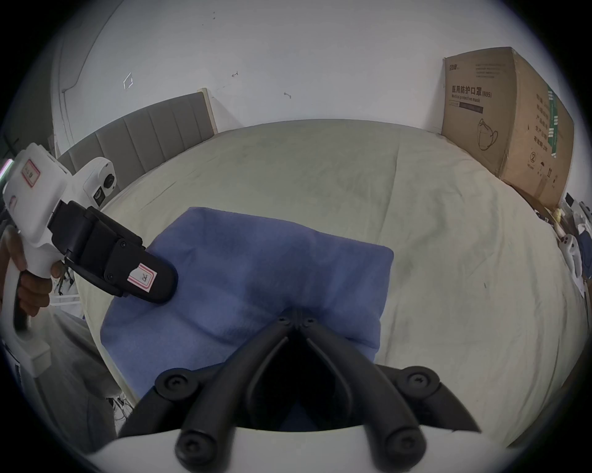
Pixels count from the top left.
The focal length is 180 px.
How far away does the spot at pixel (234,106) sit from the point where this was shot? About 940 millimeters.
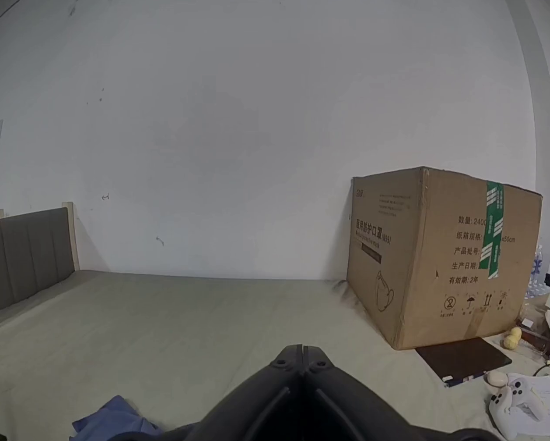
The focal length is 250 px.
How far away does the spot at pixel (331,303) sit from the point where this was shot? About 884 millimeters.
